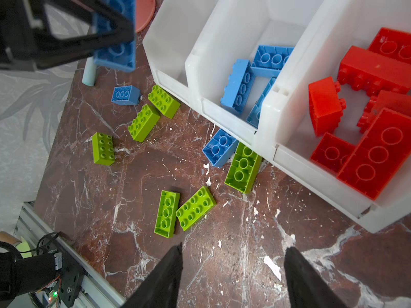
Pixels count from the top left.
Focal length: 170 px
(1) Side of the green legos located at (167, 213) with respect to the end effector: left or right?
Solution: left
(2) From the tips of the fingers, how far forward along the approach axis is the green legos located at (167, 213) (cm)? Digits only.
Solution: 15.1
